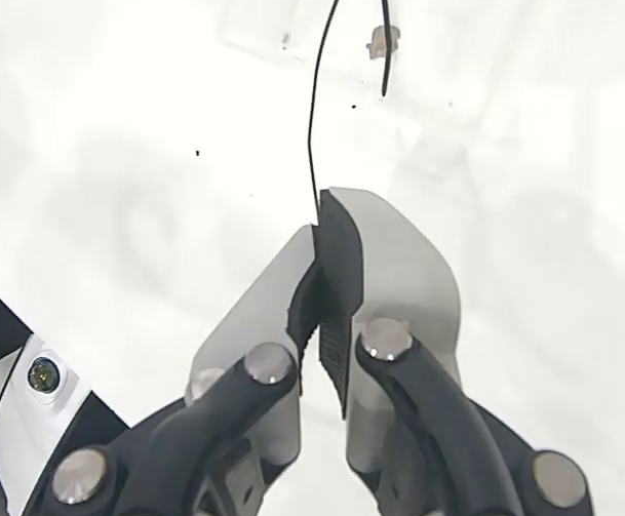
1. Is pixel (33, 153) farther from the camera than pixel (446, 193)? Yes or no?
Yes
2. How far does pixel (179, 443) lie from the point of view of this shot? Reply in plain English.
It's about 7.4 centimeters away.
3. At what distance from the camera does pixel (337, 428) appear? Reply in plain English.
24.0 centimeters, roughly.
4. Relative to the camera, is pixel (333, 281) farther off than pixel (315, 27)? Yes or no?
No
